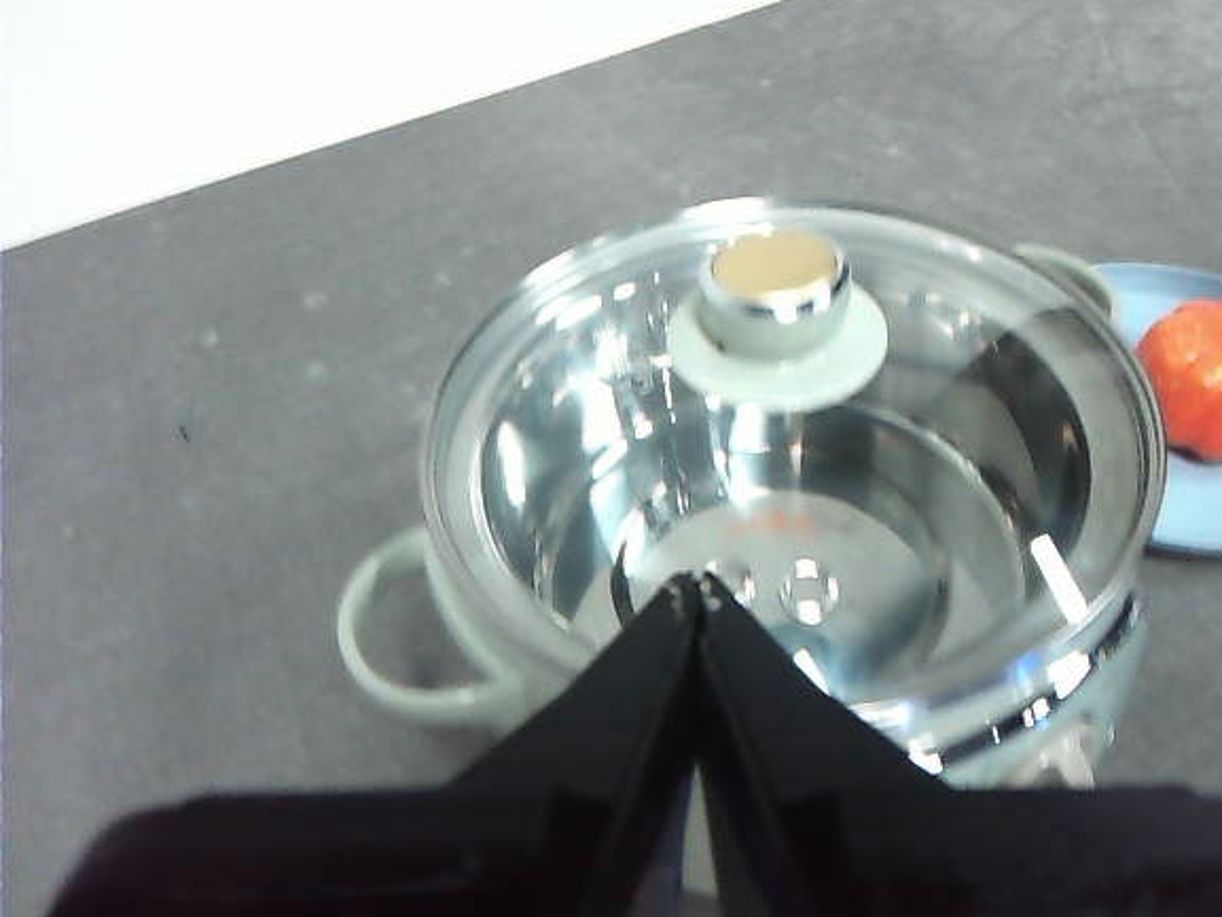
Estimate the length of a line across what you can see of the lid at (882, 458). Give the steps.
True span ~ 23.6 cm
Opposite edges: (437, 403), (1160, 493)
Span in the image = sqrt((1160 - 437)**2 + (493 - 403)**2) = 729 px
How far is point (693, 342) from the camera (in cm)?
29.6
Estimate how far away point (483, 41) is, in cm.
77.8
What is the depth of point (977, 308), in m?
0.363
